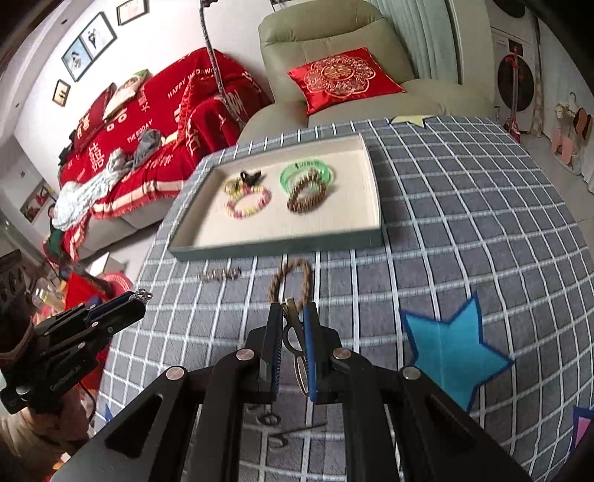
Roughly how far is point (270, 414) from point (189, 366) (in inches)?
4.44

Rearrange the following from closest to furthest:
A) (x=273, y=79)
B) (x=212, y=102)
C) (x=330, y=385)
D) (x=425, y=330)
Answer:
(x=330, y=385) < (x=425, y=330) < (x=212, y=102) < (x=273, y=79)

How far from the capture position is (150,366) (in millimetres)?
239

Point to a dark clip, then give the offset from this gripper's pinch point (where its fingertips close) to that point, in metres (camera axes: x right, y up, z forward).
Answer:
[249,177], offset (-0.072, 0.165, 0.241)

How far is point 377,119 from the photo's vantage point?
404mm

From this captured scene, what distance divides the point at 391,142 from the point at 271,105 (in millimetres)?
708

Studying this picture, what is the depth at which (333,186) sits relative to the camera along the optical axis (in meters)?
0.312

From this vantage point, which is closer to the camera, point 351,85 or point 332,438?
point 332,438

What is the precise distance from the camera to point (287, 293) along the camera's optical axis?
0.241m

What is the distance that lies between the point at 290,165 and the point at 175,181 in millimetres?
888

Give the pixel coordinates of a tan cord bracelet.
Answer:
(291, 278)

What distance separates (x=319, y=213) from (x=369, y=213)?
0.065 metres

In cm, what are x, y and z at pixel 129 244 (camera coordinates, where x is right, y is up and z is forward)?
(-134.2, 7.2, 155.1)

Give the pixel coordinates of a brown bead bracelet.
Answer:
(306, 195)

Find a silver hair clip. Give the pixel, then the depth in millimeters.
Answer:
[219, 274], 282 millimeters

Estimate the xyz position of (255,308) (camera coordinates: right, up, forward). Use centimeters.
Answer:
(-3.8, -6.0, 24.2)

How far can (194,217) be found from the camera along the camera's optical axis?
1.193ft

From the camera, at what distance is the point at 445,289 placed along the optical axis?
0.601 feet

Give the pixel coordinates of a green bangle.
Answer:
(286,174)

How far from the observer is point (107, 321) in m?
0.129

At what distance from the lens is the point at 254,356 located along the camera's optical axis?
0.079 m

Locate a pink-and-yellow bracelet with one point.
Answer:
(247, 206)
